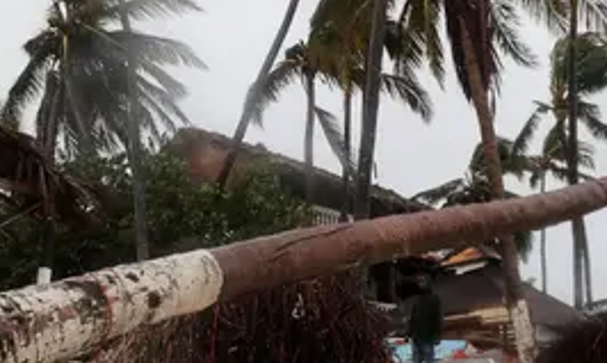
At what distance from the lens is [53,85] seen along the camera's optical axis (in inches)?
1054

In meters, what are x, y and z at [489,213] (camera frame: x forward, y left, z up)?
(6.89, -1.36, -0.23)

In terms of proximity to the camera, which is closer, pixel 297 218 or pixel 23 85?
pixel 297 218

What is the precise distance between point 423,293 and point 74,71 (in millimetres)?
17420

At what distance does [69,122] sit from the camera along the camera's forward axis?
86.5 feet

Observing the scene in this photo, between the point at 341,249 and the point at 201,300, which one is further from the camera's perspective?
the point at 341,249

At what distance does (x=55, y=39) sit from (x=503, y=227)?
799 inches

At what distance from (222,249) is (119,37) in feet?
66.8

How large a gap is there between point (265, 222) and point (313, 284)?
13.8 metres

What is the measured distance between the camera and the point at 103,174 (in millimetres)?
23452

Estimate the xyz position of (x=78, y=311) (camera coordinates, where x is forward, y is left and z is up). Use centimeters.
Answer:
(359, 81, -48)

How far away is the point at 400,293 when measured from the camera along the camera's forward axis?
10.7m

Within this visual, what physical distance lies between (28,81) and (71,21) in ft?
10.4

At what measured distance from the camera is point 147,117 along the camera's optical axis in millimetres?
25561

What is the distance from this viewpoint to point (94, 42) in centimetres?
2484

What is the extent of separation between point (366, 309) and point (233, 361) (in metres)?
1.10

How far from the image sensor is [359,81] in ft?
74.5

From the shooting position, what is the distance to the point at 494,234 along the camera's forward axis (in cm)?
704

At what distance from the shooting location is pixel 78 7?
78.1 ft

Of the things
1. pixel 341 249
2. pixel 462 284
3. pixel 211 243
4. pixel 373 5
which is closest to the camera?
pixel 341 249

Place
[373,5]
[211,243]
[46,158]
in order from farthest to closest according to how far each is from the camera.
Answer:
[211,243] → [373,5] → [46,158]

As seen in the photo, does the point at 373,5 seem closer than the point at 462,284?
Yes

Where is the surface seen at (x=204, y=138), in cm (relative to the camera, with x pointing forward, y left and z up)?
(3012, 298, 131)
